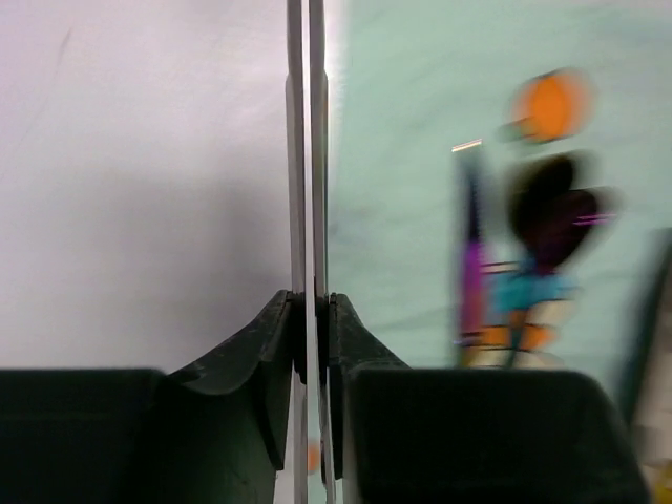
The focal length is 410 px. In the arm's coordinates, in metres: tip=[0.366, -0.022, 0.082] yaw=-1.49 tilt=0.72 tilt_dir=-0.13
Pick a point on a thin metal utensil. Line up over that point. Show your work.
Thin metal utensil: at (317, 158)
Spot straight below the gripper: (294, 264)
Error right in the image: about 0.011 m
Error up in the image: about 0.054 m
Image right, in the arm's axes = (cos(yaw), sin(yaw)) = (cos(-1.49), sin(-1.49)) = (0.081, -0.997)
Image up, in the arm's axes = (-sin(yaw), cos(yaw)) = (0.997, 0.081)
Move = error right * image right + error up * image up = 0.011 * (0.081, -0.997) + 0.054 * (0.997, 0.081) = (0.055, -0.007) m
Target = tip + move = (0.366, -0.022) + (0.055, -0.007) = (0.421, -0.029) m
Distance to move = sqrt(0.055^2 + (-0.007)^2) = 0.055 m
Lined up before moving (within 0.02 m)? 0.055 >= 0.02, so no
